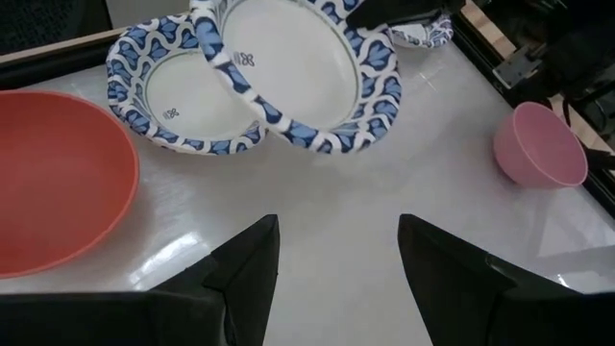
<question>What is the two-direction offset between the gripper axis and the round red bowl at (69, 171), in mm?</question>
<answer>Left by 238 mm; down by 39 mm.</answer>
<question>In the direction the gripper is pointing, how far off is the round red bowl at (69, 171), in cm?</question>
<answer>17.7 cm.</answer>
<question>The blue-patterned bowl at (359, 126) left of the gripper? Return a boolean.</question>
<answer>False</answer>
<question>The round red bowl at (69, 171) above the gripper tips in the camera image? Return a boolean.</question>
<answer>True.</answer>
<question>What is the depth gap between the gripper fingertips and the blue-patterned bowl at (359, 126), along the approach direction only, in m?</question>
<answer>0.144 m.</answer>
